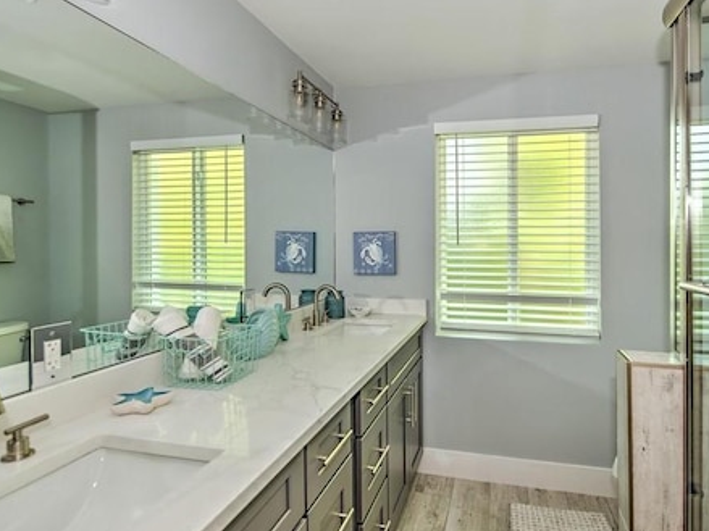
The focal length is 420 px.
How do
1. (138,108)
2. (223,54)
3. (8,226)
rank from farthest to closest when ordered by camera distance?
(223,54) → (138,108) → (8,226)

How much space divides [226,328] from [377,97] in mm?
1776

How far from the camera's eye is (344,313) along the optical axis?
2.70 m

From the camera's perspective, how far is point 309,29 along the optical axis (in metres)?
2.01

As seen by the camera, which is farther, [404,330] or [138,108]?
[404,330]

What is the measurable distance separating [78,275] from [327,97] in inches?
64.8

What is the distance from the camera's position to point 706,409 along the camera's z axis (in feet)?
4.22

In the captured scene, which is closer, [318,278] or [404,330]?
[404,330]

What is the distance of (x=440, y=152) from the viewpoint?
2.61 metres

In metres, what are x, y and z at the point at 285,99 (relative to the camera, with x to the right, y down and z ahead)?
(-0.34, -0.85, 2.18)

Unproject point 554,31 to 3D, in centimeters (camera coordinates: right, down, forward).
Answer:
(97, -113, 189)

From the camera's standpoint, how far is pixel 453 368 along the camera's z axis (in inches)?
103

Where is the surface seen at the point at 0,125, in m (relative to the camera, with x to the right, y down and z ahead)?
(-0.81, -0.33, 1.08)

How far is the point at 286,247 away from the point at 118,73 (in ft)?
4.12

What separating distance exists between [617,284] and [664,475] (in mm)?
1236

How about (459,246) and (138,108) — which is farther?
(459,246)

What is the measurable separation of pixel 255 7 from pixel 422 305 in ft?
5.95

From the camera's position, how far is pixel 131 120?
1431mm

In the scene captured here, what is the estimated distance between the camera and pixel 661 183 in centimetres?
217

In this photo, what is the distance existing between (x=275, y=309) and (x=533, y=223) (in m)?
1.56

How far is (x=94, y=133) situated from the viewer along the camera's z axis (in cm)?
131

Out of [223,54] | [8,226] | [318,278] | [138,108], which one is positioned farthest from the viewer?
[318,278]

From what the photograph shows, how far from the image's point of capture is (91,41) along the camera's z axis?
1.23m
